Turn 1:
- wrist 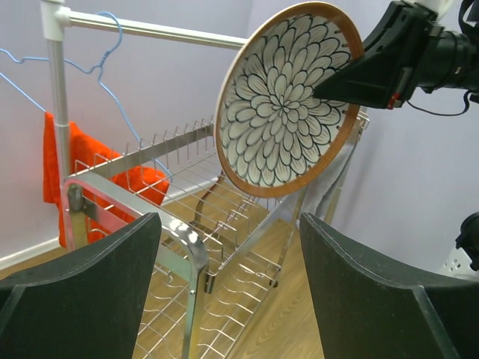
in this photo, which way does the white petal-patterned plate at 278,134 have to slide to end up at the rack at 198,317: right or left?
Left.
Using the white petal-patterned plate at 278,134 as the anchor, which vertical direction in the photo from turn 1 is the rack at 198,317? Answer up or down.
Down.
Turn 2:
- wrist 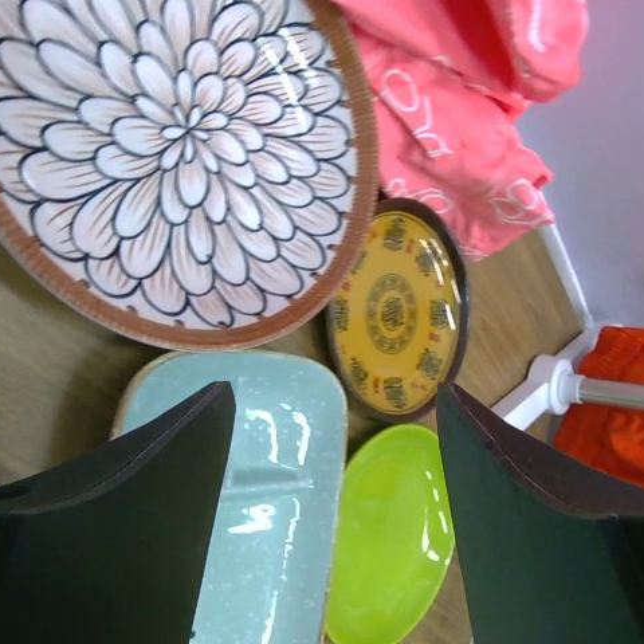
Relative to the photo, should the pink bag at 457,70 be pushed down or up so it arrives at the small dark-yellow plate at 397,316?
Down.
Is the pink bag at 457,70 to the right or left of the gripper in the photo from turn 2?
Right.
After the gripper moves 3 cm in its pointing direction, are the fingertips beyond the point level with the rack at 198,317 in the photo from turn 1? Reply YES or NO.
YES.
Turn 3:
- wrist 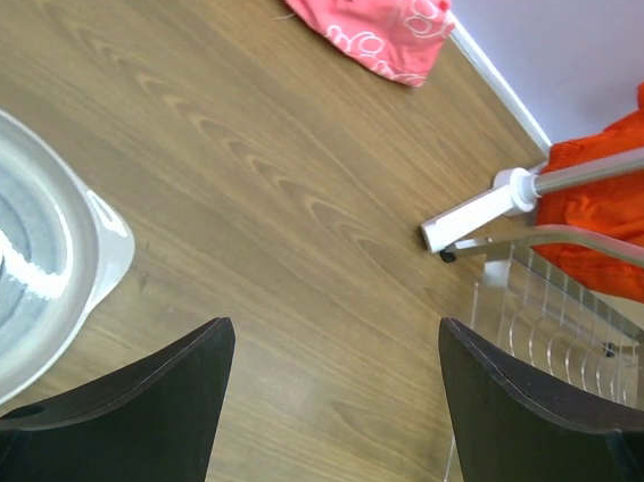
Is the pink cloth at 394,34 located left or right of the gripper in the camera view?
Right.
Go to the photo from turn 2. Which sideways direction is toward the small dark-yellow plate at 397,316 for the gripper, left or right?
Right.
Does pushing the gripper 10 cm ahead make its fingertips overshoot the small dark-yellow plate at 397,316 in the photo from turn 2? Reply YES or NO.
NO.
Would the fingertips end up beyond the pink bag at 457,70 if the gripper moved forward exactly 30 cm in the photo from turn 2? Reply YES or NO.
YES.
